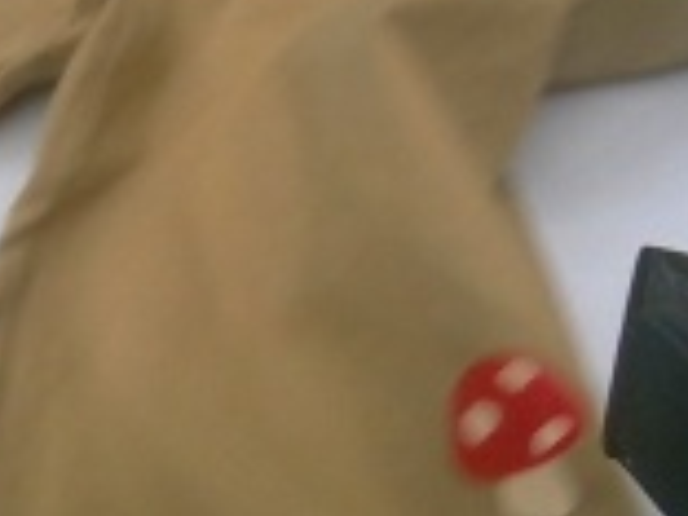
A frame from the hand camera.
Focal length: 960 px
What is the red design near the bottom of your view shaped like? A mushroom cap
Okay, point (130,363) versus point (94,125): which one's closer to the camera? point (130,363)
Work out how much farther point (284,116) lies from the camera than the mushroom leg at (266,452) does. about 5.2 cm
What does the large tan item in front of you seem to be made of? Fabric
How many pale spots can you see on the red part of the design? Three
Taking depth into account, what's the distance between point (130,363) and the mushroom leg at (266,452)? about 3.5 cm
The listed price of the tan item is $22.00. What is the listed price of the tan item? $22.00
